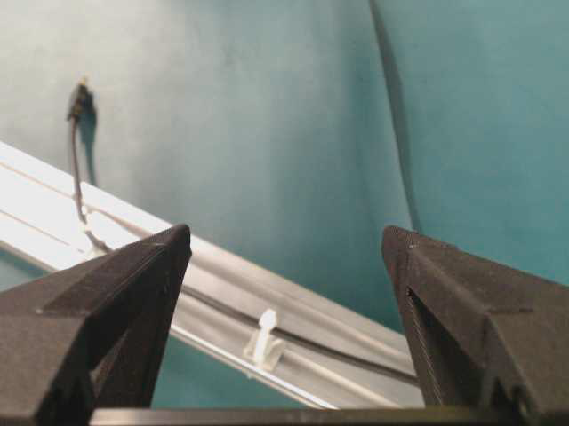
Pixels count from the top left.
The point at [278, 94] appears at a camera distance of 463 millimeters.
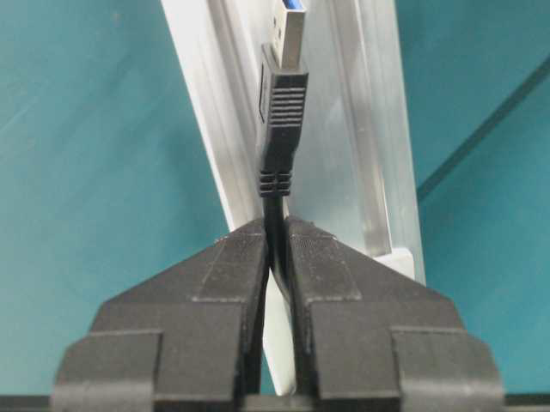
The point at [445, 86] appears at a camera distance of 191 millimeters.
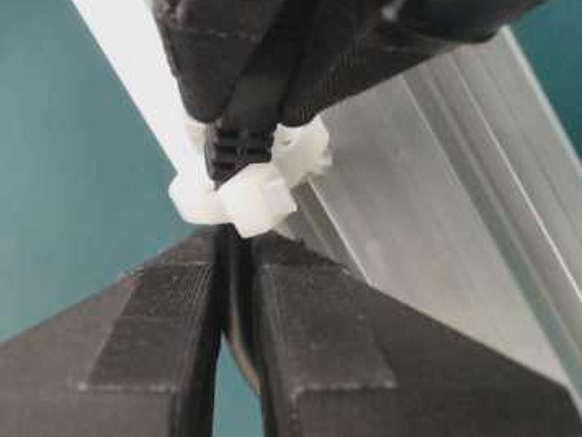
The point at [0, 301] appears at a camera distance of 217 millimeters.
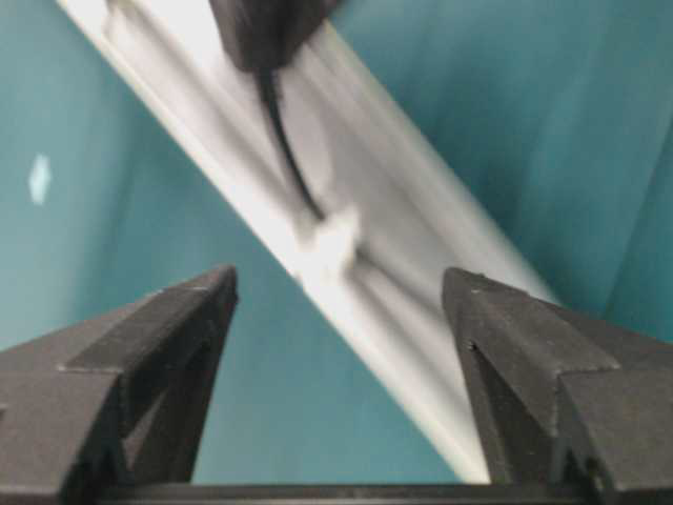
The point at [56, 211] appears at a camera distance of 258 millimeters.
